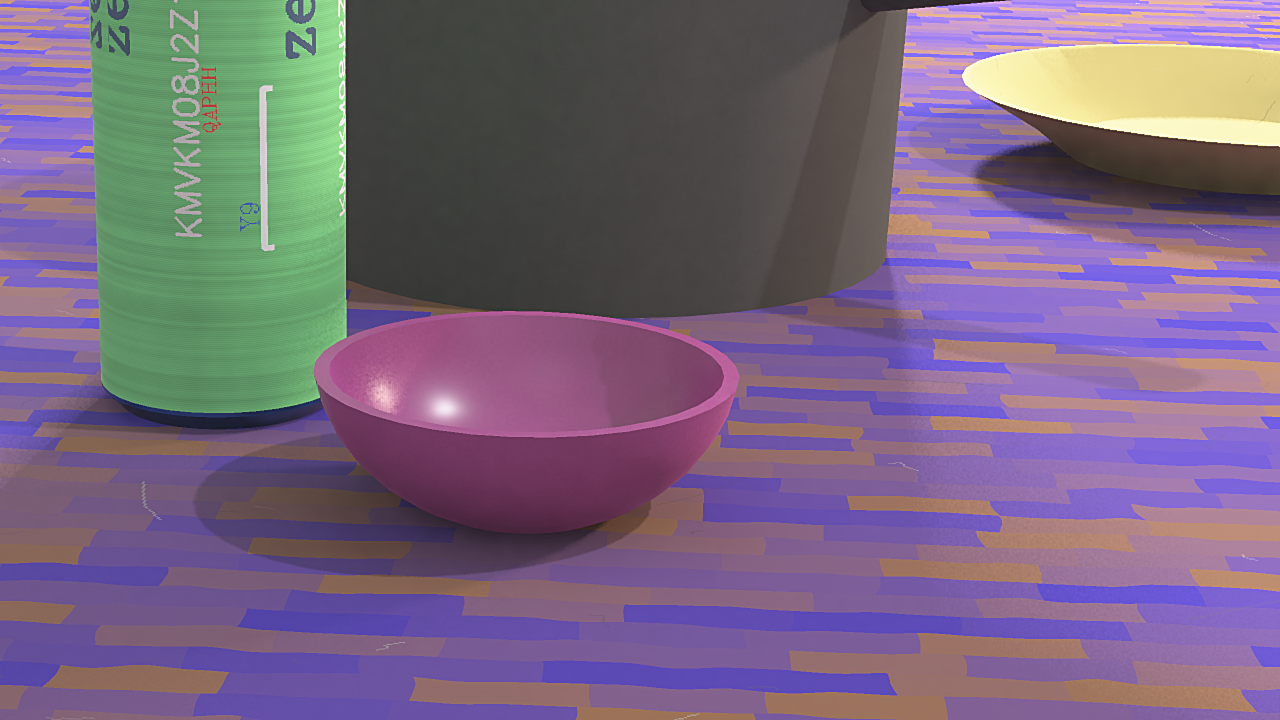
From where the picture was taken, the bowl @ (525, 394) is about 51.9 cm away.
From where the picture was taken, the spot at pixel (1218, 479) is about 51.8 cm away.
From where the picture was taken, the spot at pixel (1255, 711) is about 40.8 cm away.
From where the picture was taken, the spot at pixel (1089, 140) is about 77.6 cm away.
From where the picture was taken, the spot at pixel (1152, 106) is about 87.8 cm away.
From where the picture was taken, the spot at pixel (887, 430) is about 54.2 cm away.
The vector from the spot at pixel (1218, 479) to the spot at pixel (1236, 42) has a length of 57.8 cm.
From the lens, the spot at pixel (245, 46) is about 50.2 cm away.
